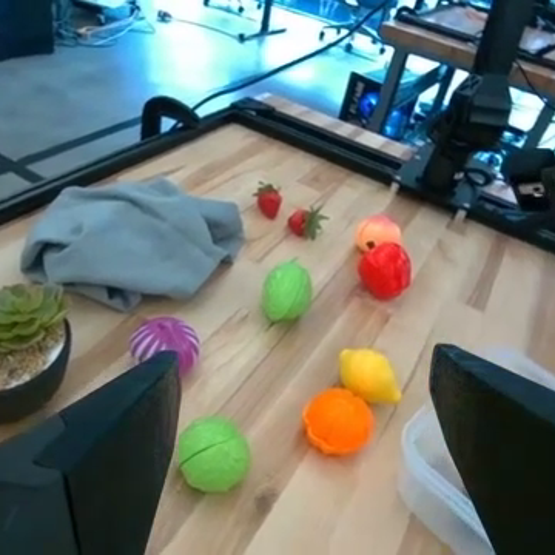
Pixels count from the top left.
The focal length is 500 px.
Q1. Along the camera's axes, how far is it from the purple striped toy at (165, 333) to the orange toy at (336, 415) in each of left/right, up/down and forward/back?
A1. right: 5.3 inches; down: 2.4 inches; back: 0.9 inches

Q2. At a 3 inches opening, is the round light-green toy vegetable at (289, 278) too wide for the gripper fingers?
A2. no

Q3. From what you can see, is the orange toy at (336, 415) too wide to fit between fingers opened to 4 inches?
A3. no

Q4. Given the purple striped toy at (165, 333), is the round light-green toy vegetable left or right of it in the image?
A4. right

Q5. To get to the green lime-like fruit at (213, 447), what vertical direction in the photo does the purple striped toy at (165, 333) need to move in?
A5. down

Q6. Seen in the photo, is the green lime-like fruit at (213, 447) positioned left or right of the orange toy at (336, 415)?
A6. left

